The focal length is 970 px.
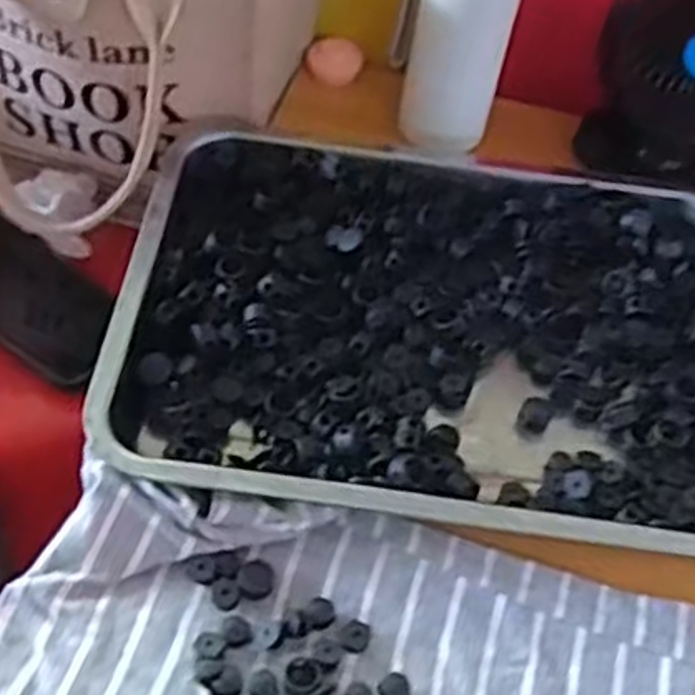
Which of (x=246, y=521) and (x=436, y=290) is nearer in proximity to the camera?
(x=246, y=521)

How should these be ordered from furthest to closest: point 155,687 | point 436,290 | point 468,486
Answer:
1. point 436,290
2. point 468,486
3. point 155,687

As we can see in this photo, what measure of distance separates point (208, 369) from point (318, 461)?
0.08 meters

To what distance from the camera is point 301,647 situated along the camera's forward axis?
434 mm

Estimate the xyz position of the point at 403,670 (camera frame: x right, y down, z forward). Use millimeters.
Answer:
(25, 147, 435)

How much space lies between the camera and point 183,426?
486mm

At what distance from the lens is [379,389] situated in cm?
51.7

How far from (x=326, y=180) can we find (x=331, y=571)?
0.808 feet

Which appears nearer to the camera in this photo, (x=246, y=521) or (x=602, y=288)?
(x=246, y=521)

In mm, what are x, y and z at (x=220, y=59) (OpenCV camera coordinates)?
(-78, -173, 586)

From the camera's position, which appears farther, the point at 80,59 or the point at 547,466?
the point at 80,59

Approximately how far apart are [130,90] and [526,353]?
0.943ft

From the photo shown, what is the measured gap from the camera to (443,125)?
645 millimetres

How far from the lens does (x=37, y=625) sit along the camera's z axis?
0.43m

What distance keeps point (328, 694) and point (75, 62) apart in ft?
1.29

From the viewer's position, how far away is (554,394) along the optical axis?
0.53 m

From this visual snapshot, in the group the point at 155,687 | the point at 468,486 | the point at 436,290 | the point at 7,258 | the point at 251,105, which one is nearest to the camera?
the point at 155,687

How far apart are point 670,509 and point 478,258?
18.5cm

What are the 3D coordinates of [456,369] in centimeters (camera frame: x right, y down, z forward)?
(5.8, 1.3, 53.0)

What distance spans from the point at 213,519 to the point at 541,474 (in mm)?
172

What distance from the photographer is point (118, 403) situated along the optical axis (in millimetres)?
484

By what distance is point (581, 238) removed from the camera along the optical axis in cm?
58.7

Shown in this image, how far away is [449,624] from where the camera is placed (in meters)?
0.45
